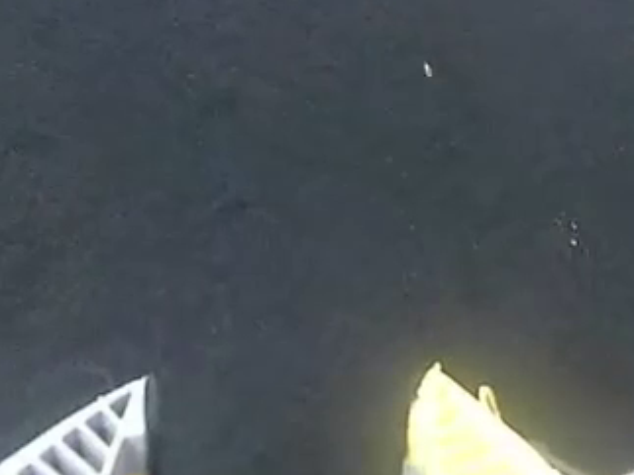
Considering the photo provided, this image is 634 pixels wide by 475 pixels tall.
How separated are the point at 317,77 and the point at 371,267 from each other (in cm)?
6.9

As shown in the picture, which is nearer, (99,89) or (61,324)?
(61,324)

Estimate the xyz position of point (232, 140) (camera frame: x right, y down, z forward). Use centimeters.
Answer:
(-2.4, -2.8, 25.3)

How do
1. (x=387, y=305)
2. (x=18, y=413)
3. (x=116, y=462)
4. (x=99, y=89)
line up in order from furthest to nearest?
(x=99, y=89), (x=387, y=305), (x=18, y=413), (x=116, y=462)

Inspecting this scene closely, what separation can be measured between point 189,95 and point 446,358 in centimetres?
10.7

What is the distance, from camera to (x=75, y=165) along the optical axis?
240 millimetres

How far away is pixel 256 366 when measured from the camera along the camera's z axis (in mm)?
214

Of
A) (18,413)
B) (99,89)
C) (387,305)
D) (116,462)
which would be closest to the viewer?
(116,462)

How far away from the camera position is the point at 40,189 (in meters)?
0.234

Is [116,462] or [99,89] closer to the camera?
[116,462]

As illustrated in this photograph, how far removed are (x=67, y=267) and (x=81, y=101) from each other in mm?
57

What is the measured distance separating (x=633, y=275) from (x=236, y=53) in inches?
5.13

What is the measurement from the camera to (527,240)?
0.811 feet

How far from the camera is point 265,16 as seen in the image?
285 millimetres

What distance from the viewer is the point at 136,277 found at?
0.731 feet

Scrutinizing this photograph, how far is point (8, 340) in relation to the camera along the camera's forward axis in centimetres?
20.8

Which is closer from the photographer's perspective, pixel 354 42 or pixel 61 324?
pixel 61 324

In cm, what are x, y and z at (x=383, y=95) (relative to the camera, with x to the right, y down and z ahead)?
(2.0, -4.3, 27.2)

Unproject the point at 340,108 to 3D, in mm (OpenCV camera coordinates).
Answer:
(7, -38, 266)

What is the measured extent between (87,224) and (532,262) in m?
0.119

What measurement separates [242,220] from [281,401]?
2.09 inches

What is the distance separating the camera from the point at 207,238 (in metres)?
0.233

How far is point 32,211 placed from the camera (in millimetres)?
230
